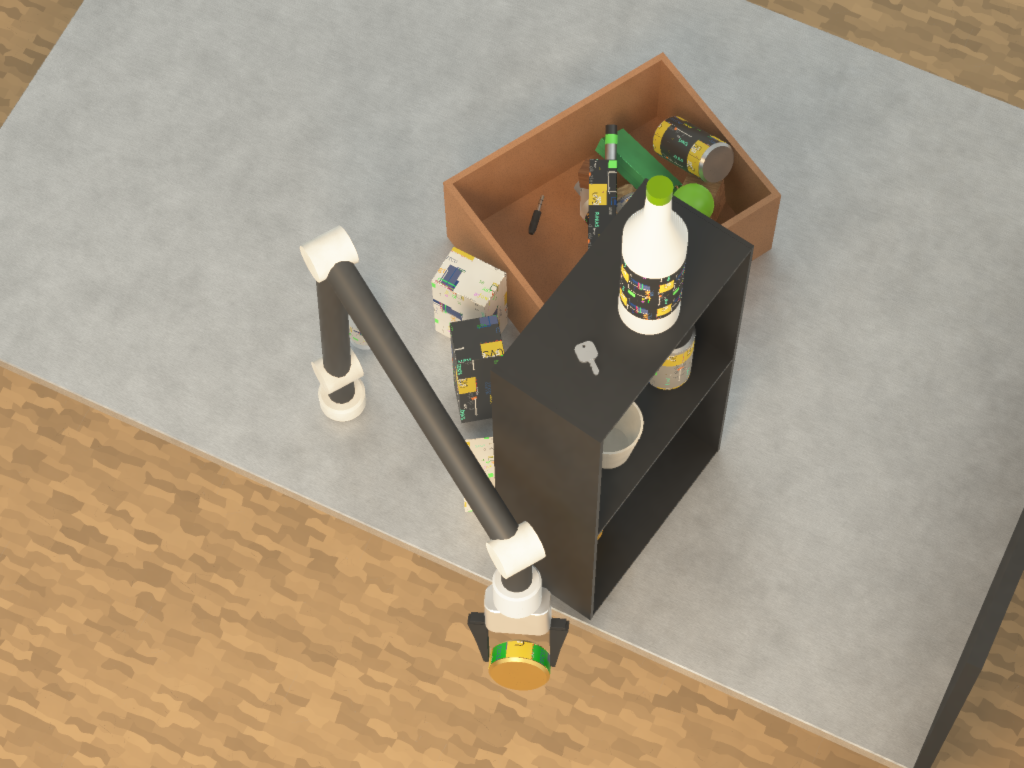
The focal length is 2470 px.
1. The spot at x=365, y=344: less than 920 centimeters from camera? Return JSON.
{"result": true}
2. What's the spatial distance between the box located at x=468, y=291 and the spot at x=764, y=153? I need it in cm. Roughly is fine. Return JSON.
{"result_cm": 59}
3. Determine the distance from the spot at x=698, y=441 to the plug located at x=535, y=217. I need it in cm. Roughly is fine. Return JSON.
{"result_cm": 44}
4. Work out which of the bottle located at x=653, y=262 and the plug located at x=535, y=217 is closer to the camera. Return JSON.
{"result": "bottle"}
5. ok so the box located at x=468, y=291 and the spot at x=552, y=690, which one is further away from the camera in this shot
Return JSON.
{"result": "spot at x=552, y=690"}
